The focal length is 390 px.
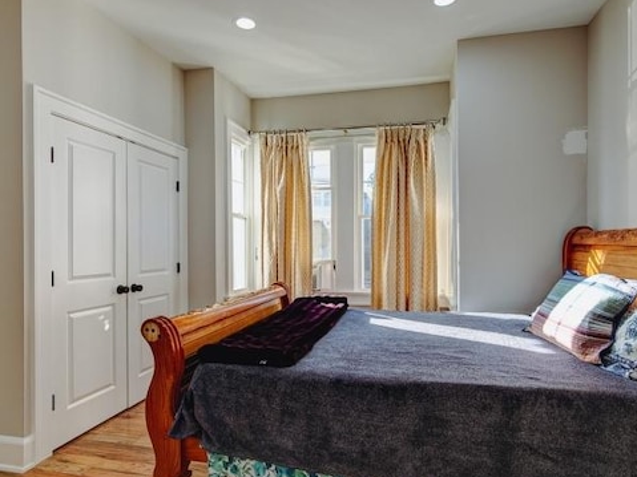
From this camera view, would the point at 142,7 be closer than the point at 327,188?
Yes

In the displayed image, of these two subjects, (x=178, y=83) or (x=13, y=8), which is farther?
(x=178, y=83)

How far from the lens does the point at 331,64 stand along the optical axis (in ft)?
11.8

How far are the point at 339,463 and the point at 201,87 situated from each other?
3388 mm

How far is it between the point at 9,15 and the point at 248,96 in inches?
90.0

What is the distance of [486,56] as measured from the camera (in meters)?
3.09

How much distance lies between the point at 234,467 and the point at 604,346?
1.72 meters

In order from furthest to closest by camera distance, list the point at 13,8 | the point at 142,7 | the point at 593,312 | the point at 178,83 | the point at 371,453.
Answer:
the point at 178,83
the point at 142,7
the point at 13,8
the point at 593,312
the point at 371,453

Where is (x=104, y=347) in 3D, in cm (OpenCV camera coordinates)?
(-149, 77, 281)

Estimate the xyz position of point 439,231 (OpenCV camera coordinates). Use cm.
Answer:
(121, -7, 389)

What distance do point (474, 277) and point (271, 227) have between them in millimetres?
2113

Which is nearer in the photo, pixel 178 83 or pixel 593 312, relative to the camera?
pixel 593 312

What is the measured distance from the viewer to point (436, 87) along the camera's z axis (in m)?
3.95

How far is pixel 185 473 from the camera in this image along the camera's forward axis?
5.91ft

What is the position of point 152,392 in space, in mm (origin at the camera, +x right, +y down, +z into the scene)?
(-735, 687, 1771)

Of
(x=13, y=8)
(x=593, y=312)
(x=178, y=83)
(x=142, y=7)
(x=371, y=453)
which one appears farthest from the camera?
(x=178, y=83)

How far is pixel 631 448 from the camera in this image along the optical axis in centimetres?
131

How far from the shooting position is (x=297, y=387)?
1.63m

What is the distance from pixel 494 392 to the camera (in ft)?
4.75

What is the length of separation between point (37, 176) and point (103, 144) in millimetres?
580

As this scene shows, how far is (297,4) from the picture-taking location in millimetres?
2725

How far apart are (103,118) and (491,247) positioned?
298 centimetres

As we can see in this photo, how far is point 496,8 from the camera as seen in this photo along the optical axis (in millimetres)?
2724
